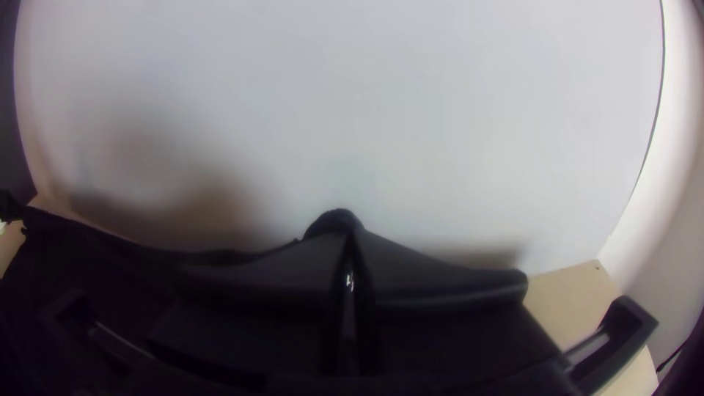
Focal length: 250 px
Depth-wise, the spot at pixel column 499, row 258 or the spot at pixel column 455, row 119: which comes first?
The spot at pixel column 455, row 119
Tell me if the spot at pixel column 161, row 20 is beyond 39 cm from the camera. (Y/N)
N
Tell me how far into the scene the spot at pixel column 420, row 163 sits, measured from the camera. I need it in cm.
30.3 cm
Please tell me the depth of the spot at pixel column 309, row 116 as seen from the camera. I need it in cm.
27.8 cm
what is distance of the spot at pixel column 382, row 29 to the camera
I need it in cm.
23.4 cm
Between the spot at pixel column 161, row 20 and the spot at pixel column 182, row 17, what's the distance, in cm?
3.9 cm
